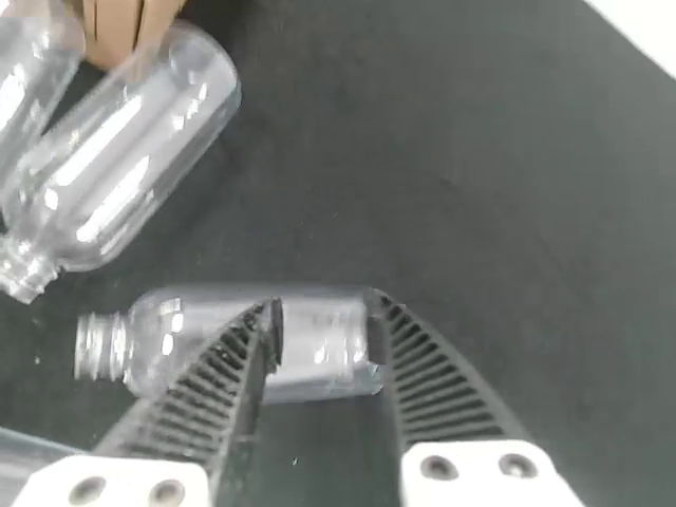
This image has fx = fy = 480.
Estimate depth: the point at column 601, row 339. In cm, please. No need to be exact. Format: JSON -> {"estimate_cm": 30}
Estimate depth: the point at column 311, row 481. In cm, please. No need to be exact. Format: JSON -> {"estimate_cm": 20}
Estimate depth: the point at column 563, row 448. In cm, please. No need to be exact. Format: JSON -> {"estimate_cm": 26}
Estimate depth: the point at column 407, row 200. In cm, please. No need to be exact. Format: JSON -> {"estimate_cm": 27}
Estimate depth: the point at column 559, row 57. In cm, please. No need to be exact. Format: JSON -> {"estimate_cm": 39}
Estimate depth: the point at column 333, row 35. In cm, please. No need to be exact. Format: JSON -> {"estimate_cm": 29}
